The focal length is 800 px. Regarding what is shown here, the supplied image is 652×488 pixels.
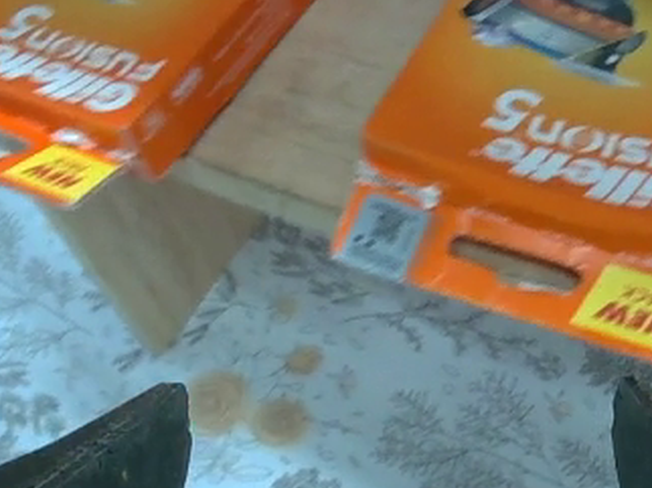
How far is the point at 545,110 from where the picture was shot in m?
0.21

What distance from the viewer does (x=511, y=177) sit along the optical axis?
0.659ft

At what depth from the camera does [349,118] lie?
255 mm

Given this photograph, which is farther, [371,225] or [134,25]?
[134,25]

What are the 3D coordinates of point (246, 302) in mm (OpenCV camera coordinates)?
(-47, 36, 481)

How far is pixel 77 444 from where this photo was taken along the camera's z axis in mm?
111

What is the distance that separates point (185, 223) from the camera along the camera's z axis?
1.443 ft

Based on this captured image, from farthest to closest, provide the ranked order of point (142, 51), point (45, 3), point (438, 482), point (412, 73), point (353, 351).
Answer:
point (353, 351) > point (438, 482) > point (45, 3) > point (142, 51) > point (412, 73)

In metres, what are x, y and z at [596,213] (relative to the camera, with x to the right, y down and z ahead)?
(0.066, -0.007, 0.189)

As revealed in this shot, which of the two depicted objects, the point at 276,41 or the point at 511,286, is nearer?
the point at 511,286

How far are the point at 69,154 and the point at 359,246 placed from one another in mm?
90

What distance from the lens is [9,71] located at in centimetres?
25.4

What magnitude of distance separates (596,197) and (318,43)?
0.12 m

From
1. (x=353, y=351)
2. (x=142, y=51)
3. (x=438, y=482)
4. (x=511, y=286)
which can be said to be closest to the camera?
(x=511, y=286)

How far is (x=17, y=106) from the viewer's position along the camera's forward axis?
9.81 inches

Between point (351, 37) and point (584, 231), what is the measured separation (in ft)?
0.40

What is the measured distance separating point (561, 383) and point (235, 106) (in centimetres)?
24.8

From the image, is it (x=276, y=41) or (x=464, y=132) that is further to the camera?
(x=276, y=41)

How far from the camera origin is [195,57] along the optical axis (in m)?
0.25

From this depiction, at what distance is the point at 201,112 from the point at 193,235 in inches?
8.00

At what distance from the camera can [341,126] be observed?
25.4 centimetres

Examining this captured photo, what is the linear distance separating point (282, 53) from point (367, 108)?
4.1cm

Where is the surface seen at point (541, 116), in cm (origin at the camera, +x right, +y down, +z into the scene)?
(5.9, -3.5, 21.4)
